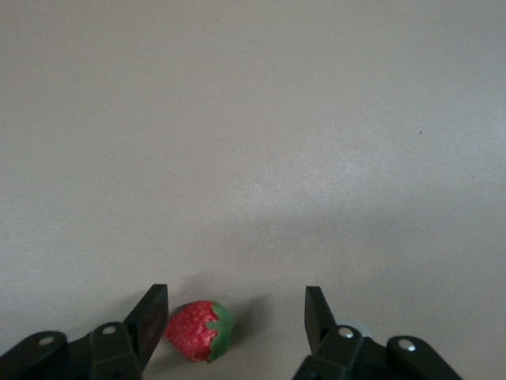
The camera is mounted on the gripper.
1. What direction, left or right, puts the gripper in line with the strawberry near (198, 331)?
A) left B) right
A
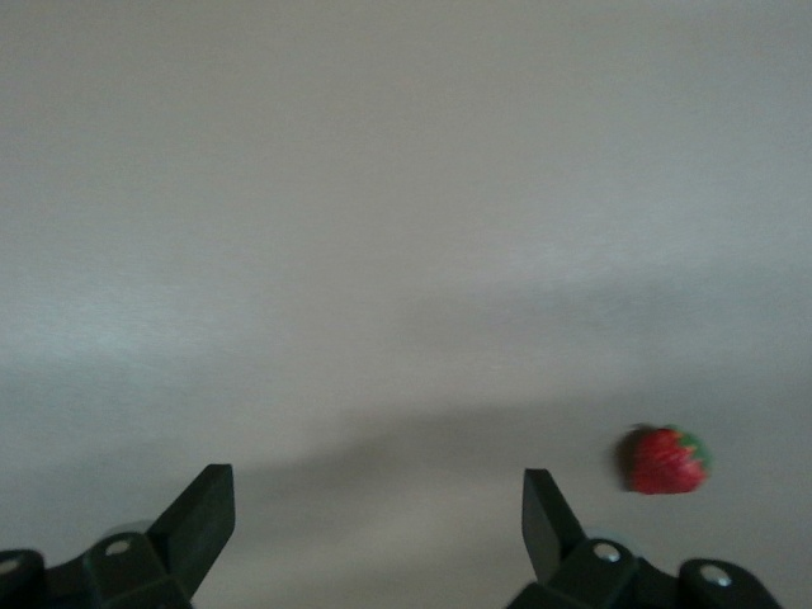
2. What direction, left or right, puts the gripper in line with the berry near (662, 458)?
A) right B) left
A
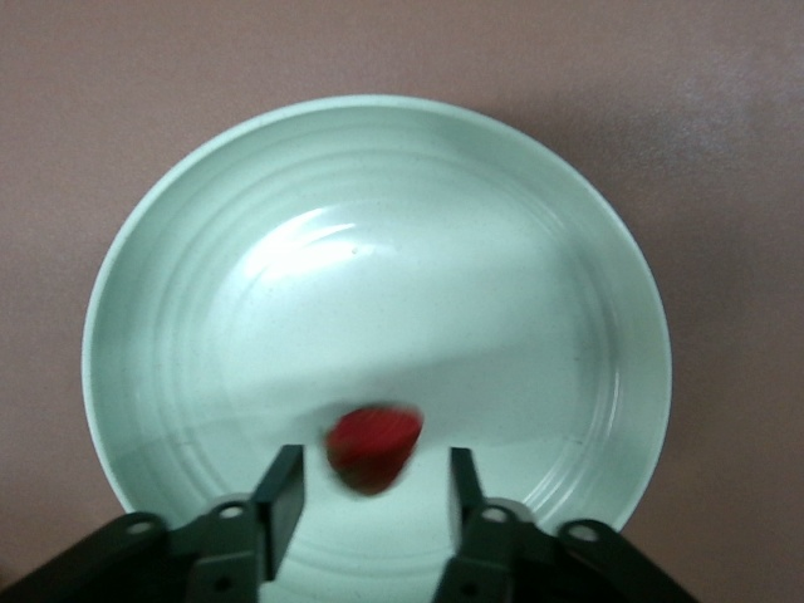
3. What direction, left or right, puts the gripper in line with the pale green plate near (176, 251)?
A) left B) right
A
